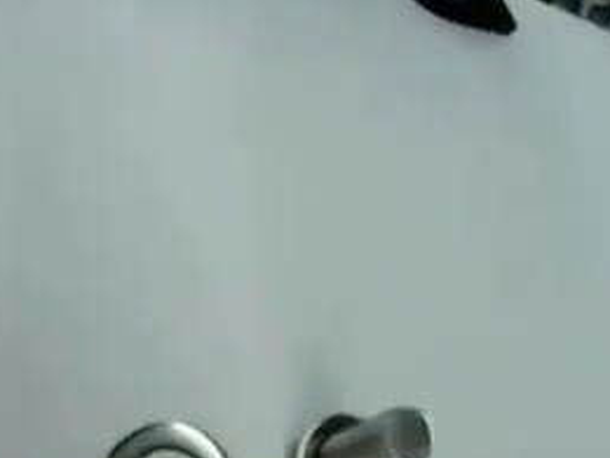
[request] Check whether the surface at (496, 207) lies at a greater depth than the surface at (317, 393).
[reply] Yes.
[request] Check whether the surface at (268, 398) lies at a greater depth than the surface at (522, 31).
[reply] No.
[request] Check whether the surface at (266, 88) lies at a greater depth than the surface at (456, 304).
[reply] Yes.
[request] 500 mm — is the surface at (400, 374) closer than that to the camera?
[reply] Yes.
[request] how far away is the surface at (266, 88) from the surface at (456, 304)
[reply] Roughly 157 mm.
